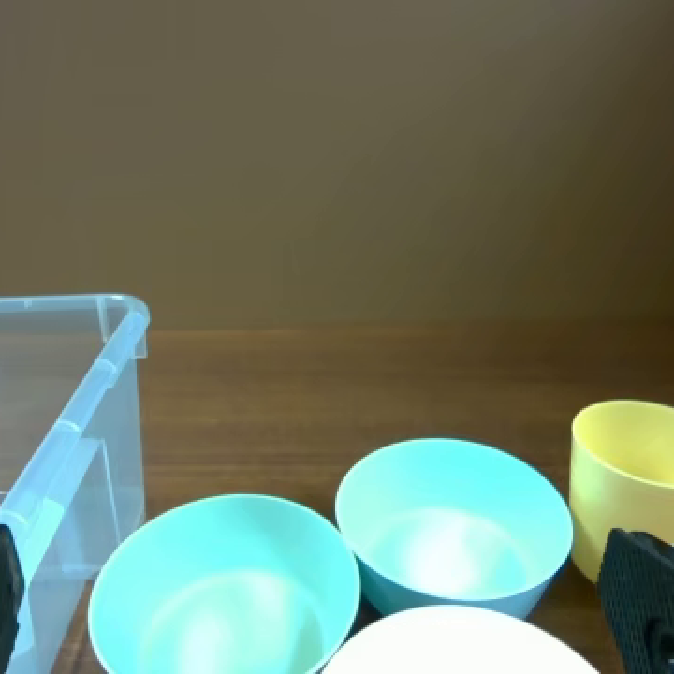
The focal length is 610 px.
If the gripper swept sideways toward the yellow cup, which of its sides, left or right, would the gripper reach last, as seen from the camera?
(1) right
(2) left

1

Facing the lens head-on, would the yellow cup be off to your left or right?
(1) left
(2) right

1

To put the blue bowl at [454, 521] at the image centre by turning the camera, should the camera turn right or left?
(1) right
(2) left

1

